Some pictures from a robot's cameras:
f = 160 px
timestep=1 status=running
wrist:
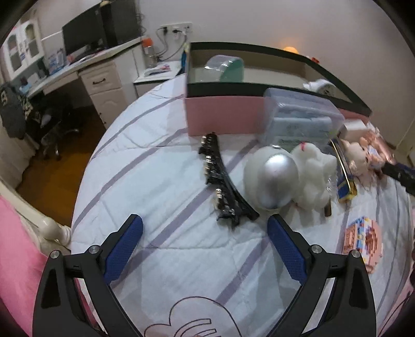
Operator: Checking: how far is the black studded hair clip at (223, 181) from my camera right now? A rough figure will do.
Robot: 5 inches
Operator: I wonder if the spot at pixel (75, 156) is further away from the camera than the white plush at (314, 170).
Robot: Yes
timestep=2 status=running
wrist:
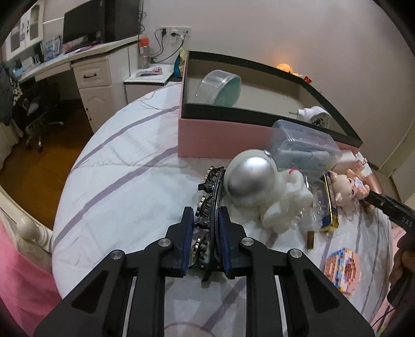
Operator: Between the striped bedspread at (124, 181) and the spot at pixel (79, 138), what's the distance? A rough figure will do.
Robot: 55 inches
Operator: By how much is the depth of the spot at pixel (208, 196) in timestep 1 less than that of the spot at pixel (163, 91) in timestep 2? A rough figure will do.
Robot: 5 inches
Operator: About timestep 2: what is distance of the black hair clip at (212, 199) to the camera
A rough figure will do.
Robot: 5 inches
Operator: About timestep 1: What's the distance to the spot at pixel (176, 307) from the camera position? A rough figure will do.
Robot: 3 inches
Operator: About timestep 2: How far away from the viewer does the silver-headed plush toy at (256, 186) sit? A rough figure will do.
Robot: 4 inches
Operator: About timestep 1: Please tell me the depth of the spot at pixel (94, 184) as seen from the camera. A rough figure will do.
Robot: 5 inches
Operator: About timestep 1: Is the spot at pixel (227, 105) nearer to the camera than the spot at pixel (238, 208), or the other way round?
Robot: The spot at pixel (238, 208)
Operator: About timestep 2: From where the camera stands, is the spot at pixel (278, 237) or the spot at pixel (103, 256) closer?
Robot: The spot at pixel (103, 256)
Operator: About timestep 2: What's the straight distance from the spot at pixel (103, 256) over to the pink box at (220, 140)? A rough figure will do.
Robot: 5 inches
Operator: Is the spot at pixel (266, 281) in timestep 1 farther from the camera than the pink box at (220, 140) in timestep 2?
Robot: No
